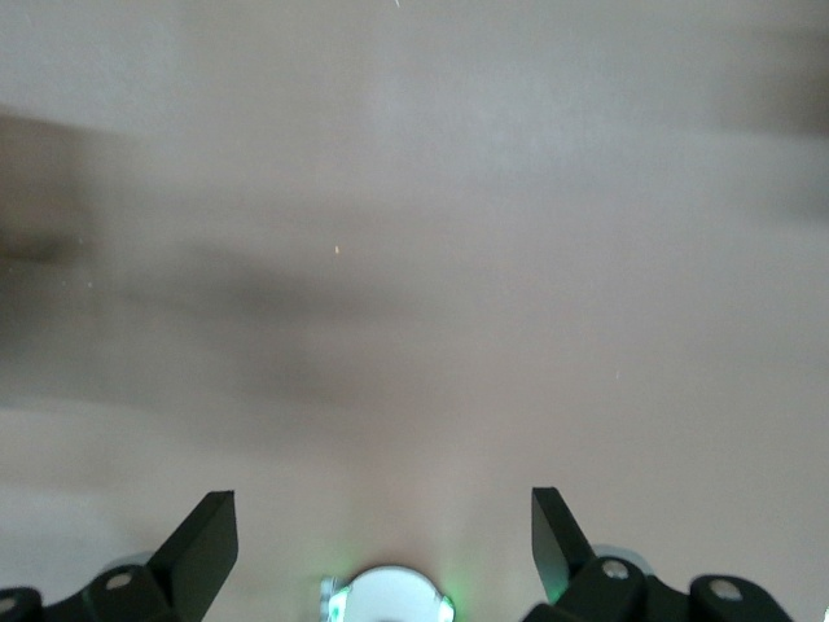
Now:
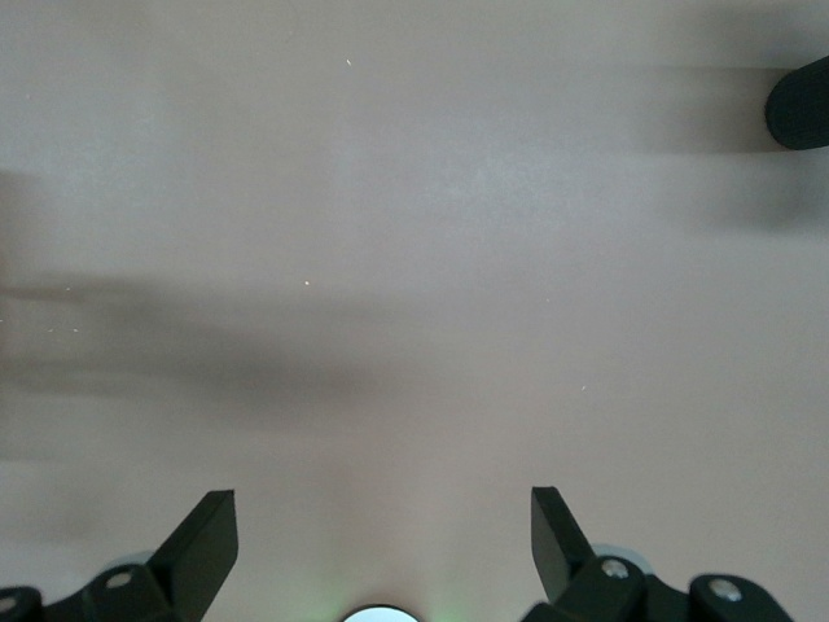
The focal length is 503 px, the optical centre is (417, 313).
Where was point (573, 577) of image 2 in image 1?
on the gripper
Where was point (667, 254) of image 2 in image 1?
[725, 242]
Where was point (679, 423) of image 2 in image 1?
[710, 413]
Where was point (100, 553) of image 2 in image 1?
[120, 503]
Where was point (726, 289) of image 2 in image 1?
[781, 283]
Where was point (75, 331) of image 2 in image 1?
[90, 285]
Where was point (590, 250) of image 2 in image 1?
[643, 233]
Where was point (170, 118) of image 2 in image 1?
[191, 56]
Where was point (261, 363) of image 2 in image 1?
[285, 330]
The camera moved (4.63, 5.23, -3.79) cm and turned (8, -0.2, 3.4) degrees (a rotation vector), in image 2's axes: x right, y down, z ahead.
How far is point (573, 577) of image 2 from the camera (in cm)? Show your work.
Match in image 1: it moves with the camera, so can't triangulate
Estimated depth ≈ 11.0 cm
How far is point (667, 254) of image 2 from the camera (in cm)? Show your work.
Match in image 1: (725, 242)
Lens distortion: small
Without the rotation = (725, 242) rotated by (-8, 0.2, -3.4) degrees = (721, 295)
Shift in x = 721 − 667 = 54 px
Pixels from centre = 721 − 417 = 304 px
Depth = (focal length × move right − pixels from centre × move ahead) / shift = (503 × 4.63 − 304 × (-3.79)) / 54 = (2328.89 − (-1152.16)) / 54 = 3481.05 / 54 = 64.5 cm
